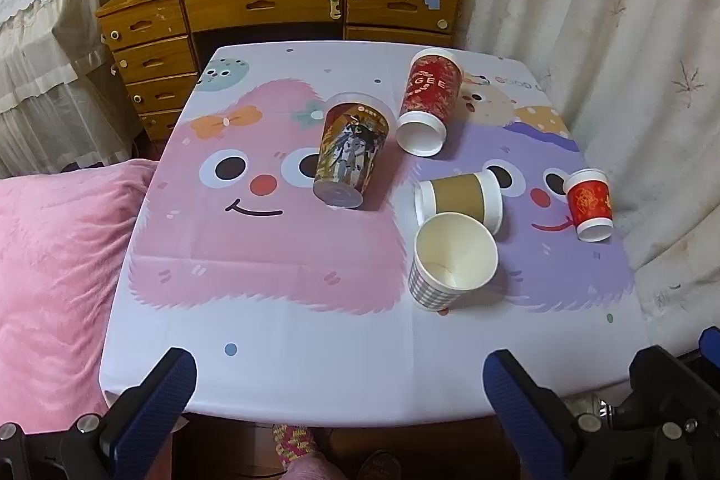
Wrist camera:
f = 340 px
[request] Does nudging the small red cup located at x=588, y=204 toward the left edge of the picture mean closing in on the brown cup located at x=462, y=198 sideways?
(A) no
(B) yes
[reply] B
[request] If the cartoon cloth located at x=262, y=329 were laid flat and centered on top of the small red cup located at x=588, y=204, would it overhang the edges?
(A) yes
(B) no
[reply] A
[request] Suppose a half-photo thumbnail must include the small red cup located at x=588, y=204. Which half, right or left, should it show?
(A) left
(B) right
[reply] B
